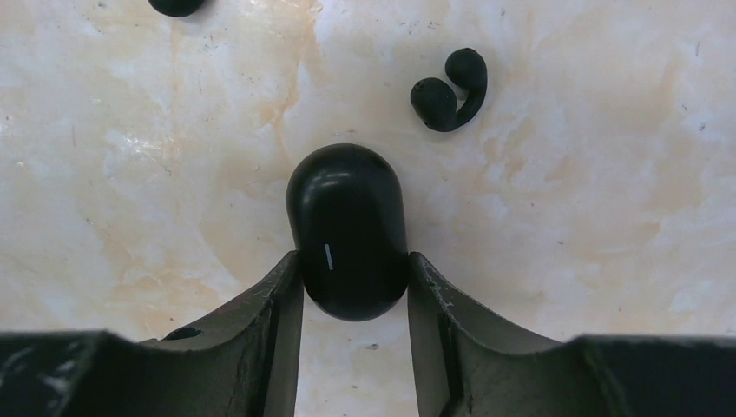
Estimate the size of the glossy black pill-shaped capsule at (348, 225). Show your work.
True size ≈ 6.4 cm
Opposite edges: (333, 145), (367, 320)
Apparent size = sqrt((367 - 333)^2 + (320 - 145)^2) = 178 px
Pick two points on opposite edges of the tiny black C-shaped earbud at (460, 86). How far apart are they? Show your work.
True size ≈ 2.6 cm
Opposite edges: (421, 119), (485, 66)
Apparent size = sqrt((485 - 421)^2 + (119 - 66)^2) = 83 px
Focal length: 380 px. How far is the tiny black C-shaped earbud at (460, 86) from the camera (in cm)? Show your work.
Depth = focal length * true size / apparent size = 380 * 2.6 / 83 = 11.9 cm
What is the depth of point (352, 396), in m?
0.182
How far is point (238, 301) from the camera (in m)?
0.095
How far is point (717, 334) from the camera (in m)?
0.182
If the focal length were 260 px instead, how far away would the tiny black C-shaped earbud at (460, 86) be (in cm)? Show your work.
Depth = focal length * true size / apparent size = 260 * 2.6 / 83 = 8.1 cm
